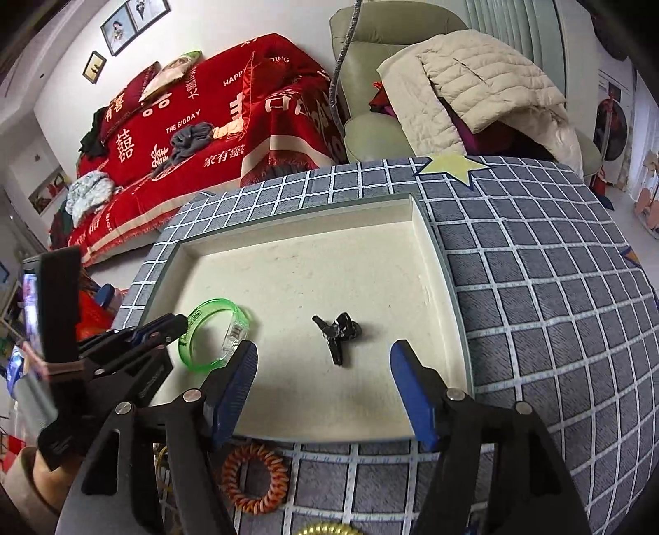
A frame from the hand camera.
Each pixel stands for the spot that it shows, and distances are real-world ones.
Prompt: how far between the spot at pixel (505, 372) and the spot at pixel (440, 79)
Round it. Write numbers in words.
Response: twenty-four inches

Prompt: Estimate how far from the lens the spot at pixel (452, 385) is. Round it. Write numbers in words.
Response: six inches

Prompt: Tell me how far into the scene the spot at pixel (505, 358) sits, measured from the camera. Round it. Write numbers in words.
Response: six inches

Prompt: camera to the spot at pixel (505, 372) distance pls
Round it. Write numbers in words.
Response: five inches

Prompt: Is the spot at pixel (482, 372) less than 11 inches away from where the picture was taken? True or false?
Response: true

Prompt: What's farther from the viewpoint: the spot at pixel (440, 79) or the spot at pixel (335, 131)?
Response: the spot at pixel (335, 131)

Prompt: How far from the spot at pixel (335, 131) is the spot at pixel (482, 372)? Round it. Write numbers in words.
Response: forty-three inches

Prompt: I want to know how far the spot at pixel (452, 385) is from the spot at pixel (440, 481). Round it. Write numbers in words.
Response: five inches

